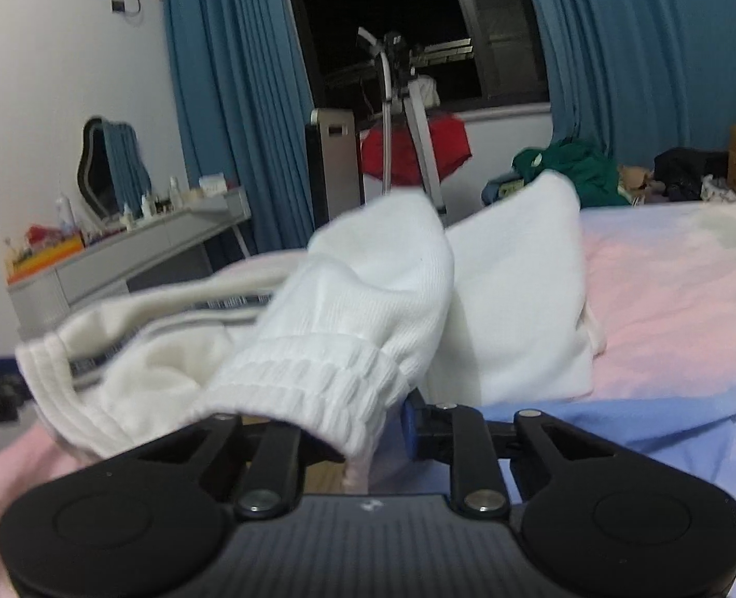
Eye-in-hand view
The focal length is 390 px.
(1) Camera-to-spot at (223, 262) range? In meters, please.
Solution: 2.01
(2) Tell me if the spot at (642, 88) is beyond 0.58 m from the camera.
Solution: yep
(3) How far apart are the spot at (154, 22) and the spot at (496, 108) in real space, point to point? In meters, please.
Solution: 2.10
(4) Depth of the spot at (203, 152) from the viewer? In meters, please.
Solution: 2.05
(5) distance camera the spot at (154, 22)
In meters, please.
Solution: 1.65
